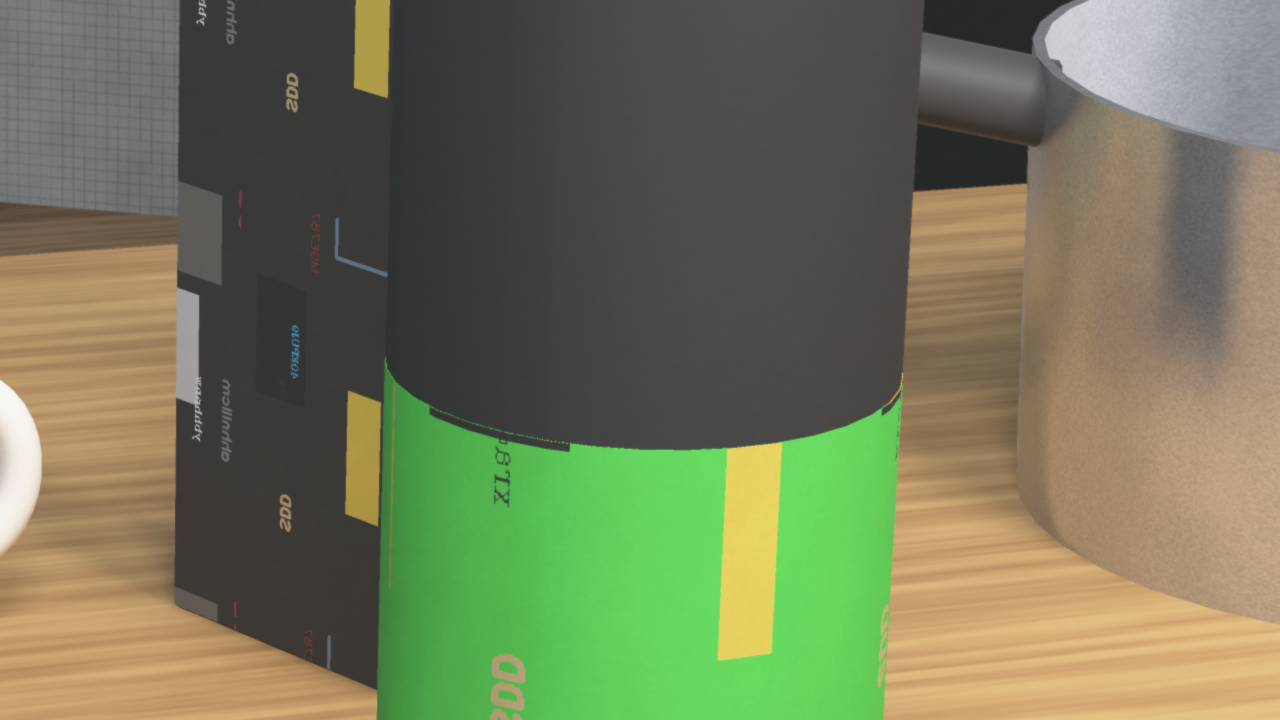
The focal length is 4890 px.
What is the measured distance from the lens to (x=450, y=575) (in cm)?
81.0

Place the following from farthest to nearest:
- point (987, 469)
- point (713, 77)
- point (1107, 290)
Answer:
point (987, 469) → point (1107, 290) → point (713, 77)

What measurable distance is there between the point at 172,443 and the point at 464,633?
44.5 centimetres

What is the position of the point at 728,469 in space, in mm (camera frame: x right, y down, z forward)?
(14, 18, 793)

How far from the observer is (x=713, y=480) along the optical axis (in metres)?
0.793

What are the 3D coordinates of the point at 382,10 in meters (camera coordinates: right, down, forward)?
(-0.055, -0.075, 1.047)

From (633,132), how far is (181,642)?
0.374 m

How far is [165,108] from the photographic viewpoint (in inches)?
155.57

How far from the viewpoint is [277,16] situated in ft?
3.512

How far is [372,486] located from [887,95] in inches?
12.32

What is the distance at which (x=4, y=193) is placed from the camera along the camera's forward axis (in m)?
3.996

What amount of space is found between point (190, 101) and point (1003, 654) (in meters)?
0.226

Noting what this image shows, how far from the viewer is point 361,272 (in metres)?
1.069

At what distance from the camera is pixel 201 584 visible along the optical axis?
1130 mm

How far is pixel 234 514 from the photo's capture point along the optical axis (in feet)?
3.662

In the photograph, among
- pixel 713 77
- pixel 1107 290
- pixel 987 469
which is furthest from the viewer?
pixel 987 469

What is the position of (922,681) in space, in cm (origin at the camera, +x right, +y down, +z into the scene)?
(6.4, 7.3, 111.2)

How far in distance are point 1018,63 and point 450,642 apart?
413 millimetres

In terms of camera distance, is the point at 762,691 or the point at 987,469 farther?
the point at 987,469

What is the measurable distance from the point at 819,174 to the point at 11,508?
365mm

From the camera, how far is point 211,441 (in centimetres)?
111.6
